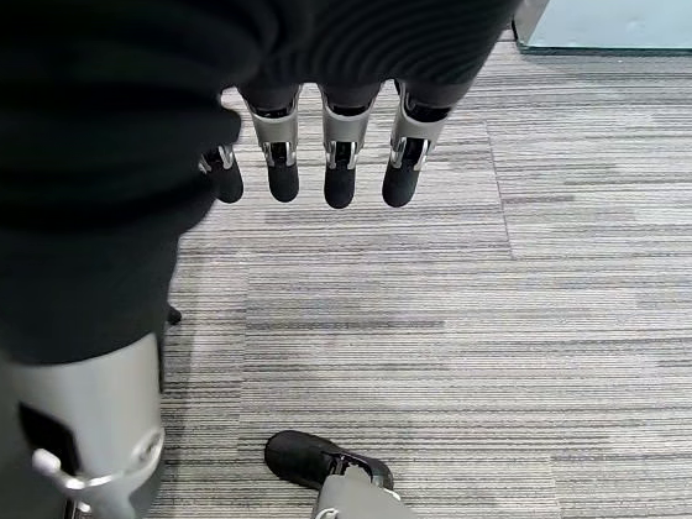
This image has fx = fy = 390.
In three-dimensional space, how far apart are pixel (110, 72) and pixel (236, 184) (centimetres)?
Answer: 12.8 cm
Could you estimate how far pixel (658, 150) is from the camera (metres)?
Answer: 0.777 m
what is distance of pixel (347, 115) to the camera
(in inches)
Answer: 5.6 in
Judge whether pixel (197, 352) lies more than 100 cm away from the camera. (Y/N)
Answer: N
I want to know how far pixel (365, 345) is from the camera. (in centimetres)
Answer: 61.1 cm
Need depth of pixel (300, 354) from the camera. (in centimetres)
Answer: 60.5 cm
